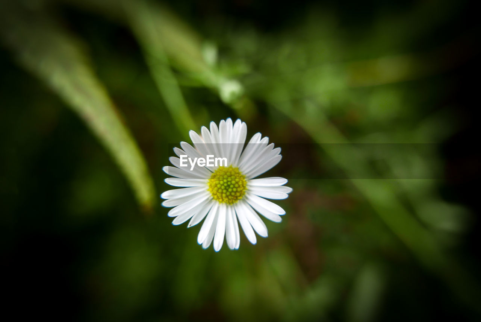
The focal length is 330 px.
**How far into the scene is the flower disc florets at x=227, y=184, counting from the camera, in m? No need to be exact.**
about 0.06 metres

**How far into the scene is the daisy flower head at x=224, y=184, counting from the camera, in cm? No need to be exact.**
about 6 centimetres

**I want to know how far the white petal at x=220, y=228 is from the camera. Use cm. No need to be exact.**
about 5 centimetres

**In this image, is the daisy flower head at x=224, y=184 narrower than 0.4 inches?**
no

